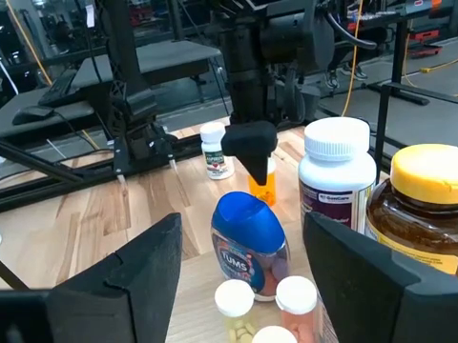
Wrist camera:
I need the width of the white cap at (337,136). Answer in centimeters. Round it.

5 centimeters

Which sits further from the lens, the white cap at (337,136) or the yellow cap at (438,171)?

The white cap

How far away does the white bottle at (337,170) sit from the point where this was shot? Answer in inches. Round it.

10 inches

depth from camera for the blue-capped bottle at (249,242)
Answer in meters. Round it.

0.23 meters

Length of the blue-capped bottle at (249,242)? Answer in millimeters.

96 millimeters

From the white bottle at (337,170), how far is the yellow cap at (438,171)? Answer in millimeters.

80 millimeters

